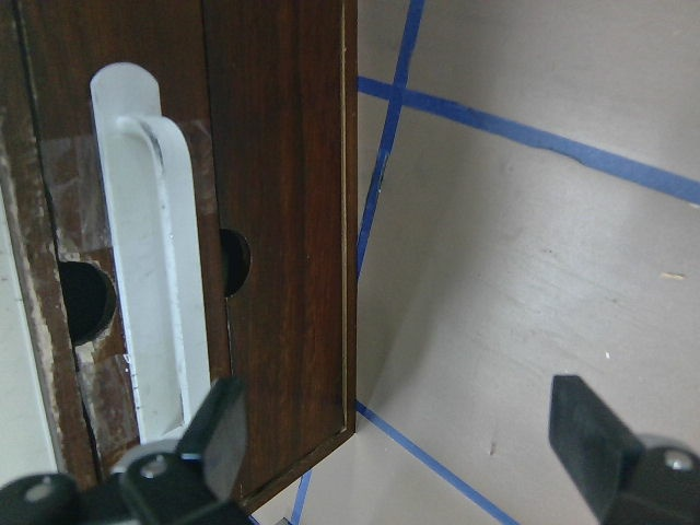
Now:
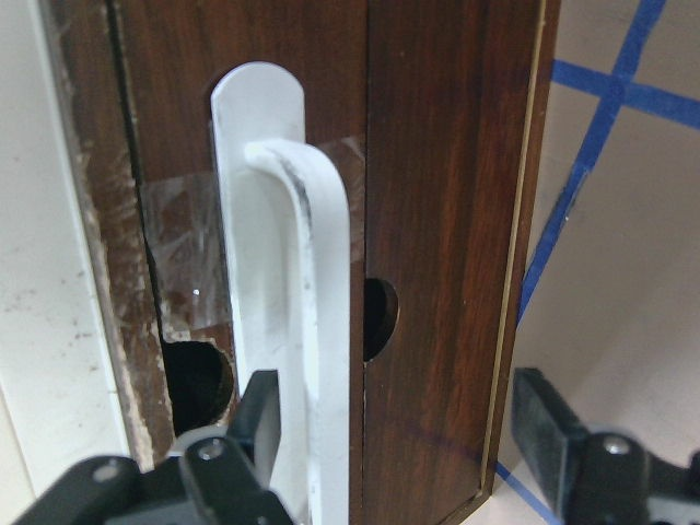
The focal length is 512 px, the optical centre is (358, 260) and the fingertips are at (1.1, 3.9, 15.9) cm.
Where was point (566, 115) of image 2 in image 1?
[368, 115]
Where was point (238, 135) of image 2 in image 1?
[111, 110]
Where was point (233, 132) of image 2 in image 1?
[107, 108]
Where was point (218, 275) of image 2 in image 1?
[99, 211]
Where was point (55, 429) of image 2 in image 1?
out of view
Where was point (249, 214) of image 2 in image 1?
[121, 166]
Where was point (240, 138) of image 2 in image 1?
[112, 113]
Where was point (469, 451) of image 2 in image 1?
[329, 388]
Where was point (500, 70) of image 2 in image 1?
[315, 81]
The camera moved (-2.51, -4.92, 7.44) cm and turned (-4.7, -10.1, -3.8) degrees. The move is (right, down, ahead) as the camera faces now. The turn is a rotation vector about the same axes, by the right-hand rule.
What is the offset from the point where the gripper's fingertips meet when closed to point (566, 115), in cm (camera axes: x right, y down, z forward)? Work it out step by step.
Match in image 1: (368, 115)
Lens distortion: small
Without the rotation = (368, 115) rotated by (4.7, 10.1, 3.8) degrees = (473, 69)
Disparity in x = 473 − 566 = -93 px
Pixels from centre = 473 − 358 = 115 px
Depth = (focal length × move right − pixels from centre × move ahead) / disparity = (512 × (-2.51) − 115 × 7.44) / (-93) = (-1285.12 − 855.6) / (-93) = -2140.72 / (-93) = 23.0 cm
Right of the camera = (x − centre x) × depth / focal length = (566 − 358) × 23.0 / 512 = 9.3 cm
Down from the camera = (y − centre y) × depth / focal length = (115 − 260) × 23.0 / 512 = -6.5 cm
Offset = (right, down, depth) − fingertips = (9.3, -6.5, 23.0) − (1.1, 3.9, 15.9) = (8.2, -10.4, 7.1) cm
Would closing now pinch that exact spot? no
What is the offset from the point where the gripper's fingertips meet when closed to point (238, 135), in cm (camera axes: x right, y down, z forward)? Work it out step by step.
Match in image 1: (111, 110)
Lens distortion: small
Without the rotation = (111, 110) rotated by (4.7, 10.1, 3.8) degrees = (220, 62)
Disparity in y = 62 − 135 = -73 px
Pixels from centre = 62 − 260 = -198 px
Depth = (focal length × move down − pixels from centre × move ahead) / disparity = (512 × (-4.92) − (-198) × 7.44) / (-73) = (-2519.04 − (-1473.12)) / (-73) = -1045.92 / (-73) = 14.3 cm
Right of the camera = (x − centre x) × depth / focal length = (238 − 358) × 14.3 / 512 = -3.4 cm
Down from the camera = (y − centre y) × depth / focal length = (135 − 260) × 14.3 / 512 = -3.5 cm
Offset = (right, down, depth) − fingertips = (-3.4, -3.5, 14.3) − (1.1, 3.9, 15.9) = (-4.5, -7.4, -1.6) cm
Would closing now pinch that exact spot? no
